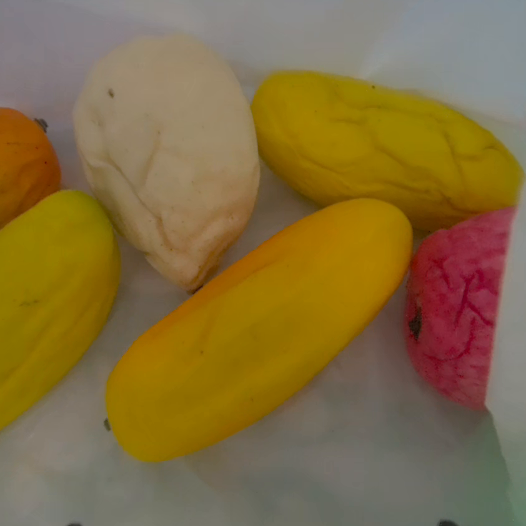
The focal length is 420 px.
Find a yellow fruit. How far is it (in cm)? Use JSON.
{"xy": [230, 355], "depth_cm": 13.2}
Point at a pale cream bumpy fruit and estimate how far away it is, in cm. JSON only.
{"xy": [163, 120], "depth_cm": 13.7}
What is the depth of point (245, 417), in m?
0.140
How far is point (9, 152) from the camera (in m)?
0.162
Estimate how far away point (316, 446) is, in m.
0.169
